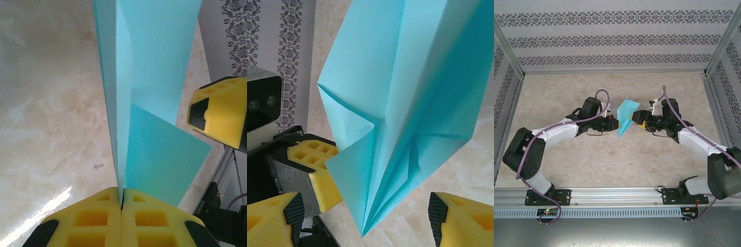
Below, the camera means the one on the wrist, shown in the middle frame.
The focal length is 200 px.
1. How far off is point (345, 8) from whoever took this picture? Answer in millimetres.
Approximately 481mm.
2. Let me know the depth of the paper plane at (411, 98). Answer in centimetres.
Approximately 11.2cm.
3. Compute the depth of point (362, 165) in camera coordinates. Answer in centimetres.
Approximately 14.2cm.
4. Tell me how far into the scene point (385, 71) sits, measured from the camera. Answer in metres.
Approximately 0.123m.
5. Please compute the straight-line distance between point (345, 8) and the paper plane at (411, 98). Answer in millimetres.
Approximately 460mm.
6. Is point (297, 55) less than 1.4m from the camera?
Yes.
